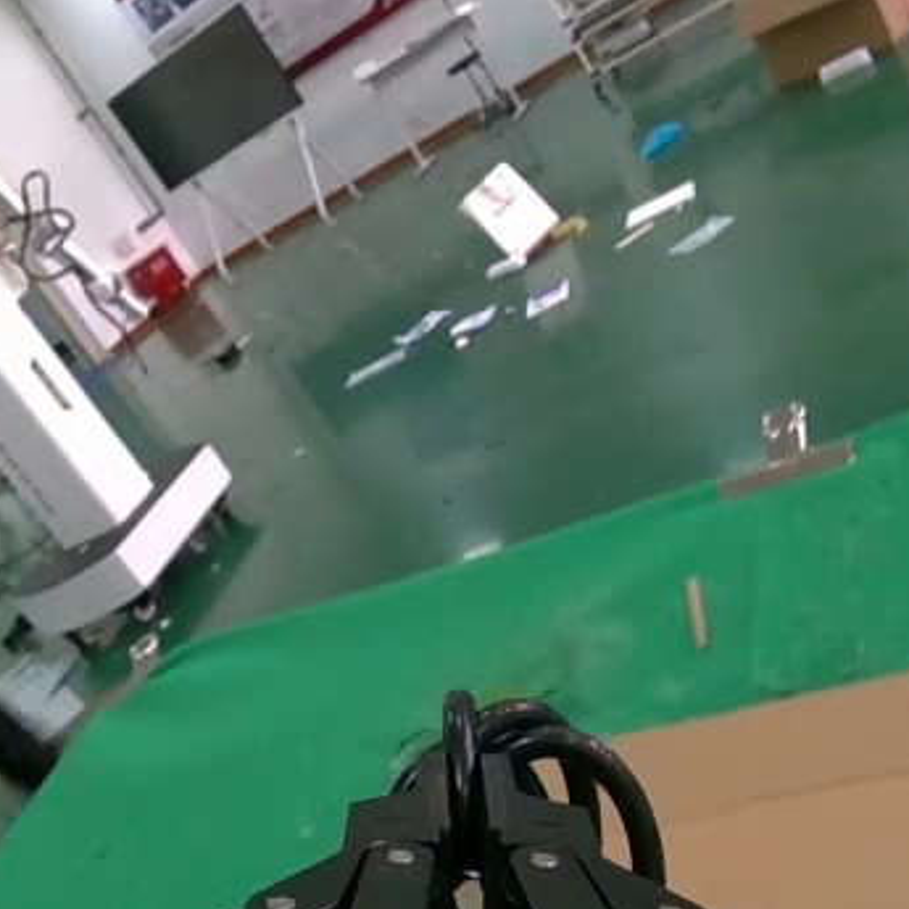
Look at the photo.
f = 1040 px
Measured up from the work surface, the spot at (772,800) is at 0.000 meters.
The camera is 0.309 meters above the work surface.
